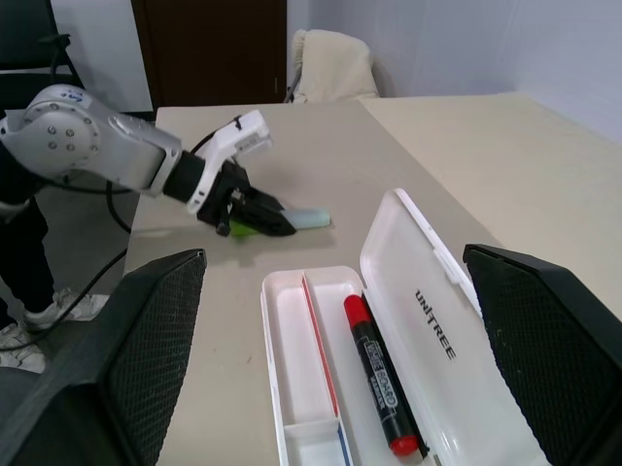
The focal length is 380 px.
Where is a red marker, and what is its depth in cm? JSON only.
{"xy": [400, 436], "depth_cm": 22.9}
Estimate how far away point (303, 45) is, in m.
1.26
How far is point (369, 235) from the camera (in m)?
0.33
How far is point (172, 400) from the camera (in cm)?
7.5
